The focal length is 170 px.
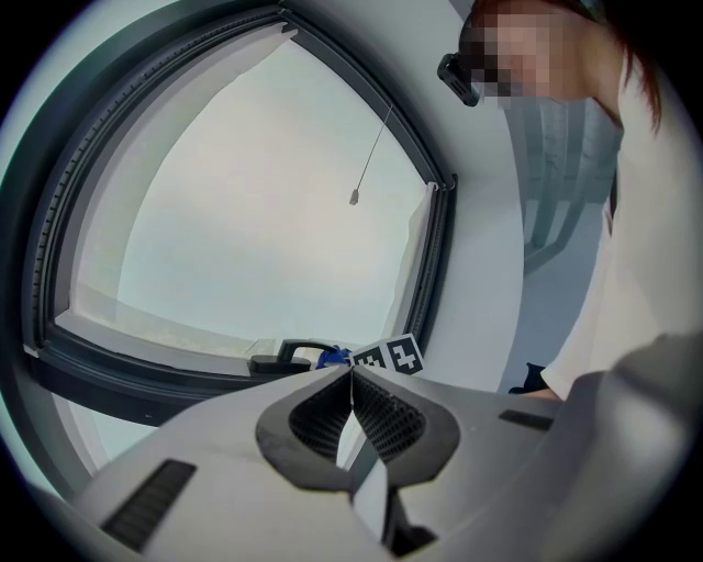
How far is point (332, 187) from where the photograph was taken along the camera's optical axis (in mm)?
333

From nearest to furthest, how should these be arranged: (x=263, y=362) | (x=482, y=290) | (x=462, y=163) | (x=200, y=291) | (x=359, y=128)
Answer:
(x=200, y=291), (x=263, y=362), (x=359, y=128), (x=482, y=290), (x=462, y=163)

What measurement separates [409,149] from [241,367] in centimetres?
75.7

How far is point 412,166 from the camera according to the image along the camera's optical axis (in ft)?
1.74

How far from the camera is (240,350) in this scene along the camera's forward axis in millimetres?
250

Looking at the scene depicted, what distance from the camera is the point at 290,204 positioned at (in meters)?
0.28

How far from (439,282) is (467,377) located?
0.32 metres

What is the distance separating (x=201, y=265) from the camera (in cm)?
20.1

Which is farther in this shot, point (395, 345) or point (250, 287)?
point (250, 287)

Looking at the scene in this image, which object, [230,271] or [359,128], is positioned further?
[359,128]

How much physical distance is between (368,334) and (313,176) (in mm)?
428

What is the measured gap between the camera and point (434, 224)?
575mm

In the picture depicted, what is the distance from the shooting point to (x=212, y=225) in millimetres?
203

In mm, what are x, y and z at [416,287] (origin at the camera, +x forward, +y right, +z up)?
(551, 229, -16)

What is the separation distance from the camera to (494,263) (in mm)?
439

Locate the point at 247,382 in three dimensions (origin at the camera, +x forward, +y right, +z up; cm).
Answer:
(21.2, -16.0, -15.7)

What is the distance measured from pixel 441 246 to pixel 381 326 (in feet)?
1.20
